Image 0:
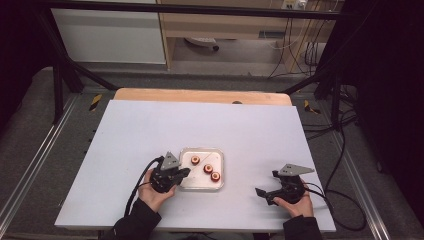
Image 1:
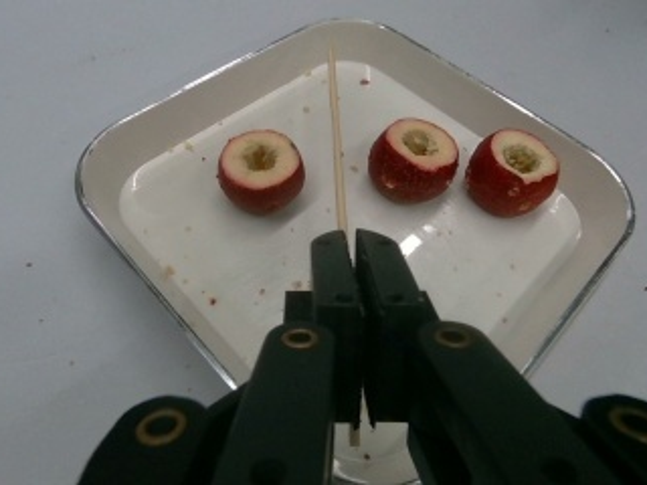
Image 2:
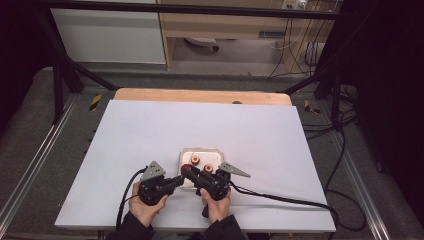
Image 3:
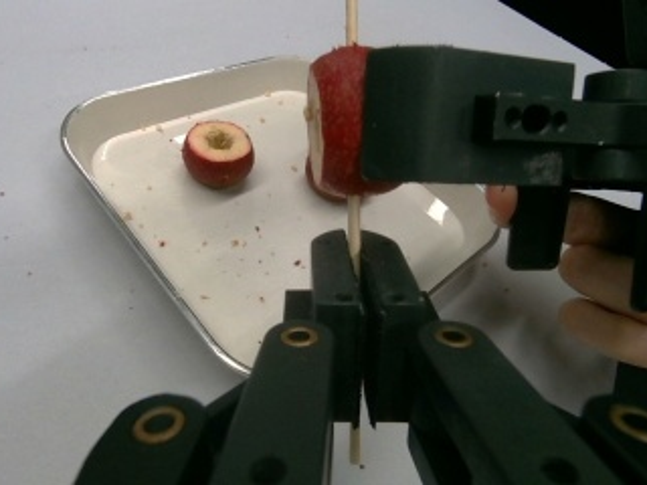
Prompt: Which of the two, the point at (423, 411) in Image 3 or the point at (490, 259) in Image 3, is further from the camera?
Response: The point at (490, 259) in Image 3 is further.

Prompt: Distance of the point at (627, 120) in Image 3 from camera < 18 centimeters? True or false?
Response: True.

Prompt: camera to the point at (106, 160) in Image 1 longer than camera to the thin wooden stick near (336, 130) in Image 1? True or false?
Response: False.

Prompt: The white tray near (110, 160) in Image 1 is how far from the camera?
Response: Around 15.2 centimeters.

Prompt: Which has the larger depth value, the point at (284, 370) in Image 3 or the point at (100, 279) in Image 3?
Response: the point at (100, 279) in Image 3

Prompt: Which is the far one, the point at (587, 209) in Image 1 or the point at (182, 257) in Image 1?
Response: The point at (587, 209) in Image 1, I'd say.

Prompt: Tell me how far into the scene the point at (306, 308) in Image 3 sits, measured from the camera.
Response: It's about 8.6 centimeters away.

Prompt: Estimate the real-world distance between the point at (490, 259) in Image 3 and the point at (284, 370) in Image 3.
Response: My estimate is 17.2 centimeters.

